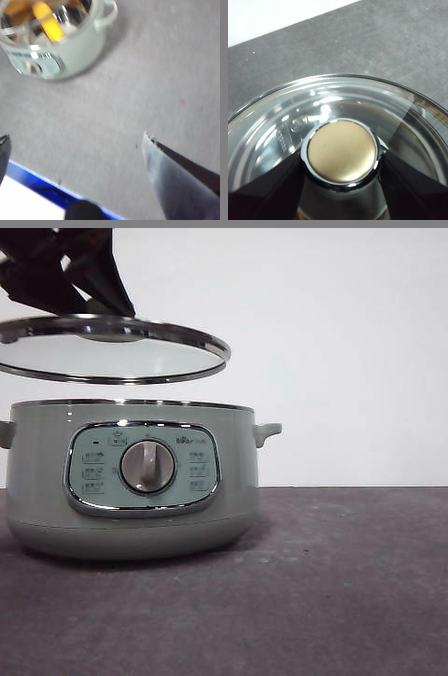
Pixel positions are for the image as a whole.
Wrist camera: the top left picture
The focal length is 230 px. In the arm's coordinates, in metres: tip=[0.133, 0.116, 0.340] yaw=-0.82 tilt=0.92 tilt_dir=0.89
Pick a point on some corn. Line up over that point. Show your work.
Corn: at (47, 22)
Where the gripper would land: (110, 209)
Error right in the image ~ -0.115 m
Error up in the image ~ 0.367 m
Image right, in the arm's axes = (cos(yaw), sin(yaw)) = (cos(-0.82), sin(-0.82)) = (0.682, -0.731)
Image up, in the arm's axes = (-sin(yaw), cos(yaw)) = (0.731, 0.682)
Move = error right * image right + error up * image up = -0.115 * (0.682, -0.731) + 0.367 * (0.731, 0.682) = (0.190, 0.334) m
New position = tip + move = (0.133, 0.116) + (0.190, 0.334) = (0.323, 0.450) m
Length of the move = sqrt(0.190**2 + 0.334**2) = 0.384 m
Lined up already (within 0.02 m)? 0.384 >= 0.02, so no
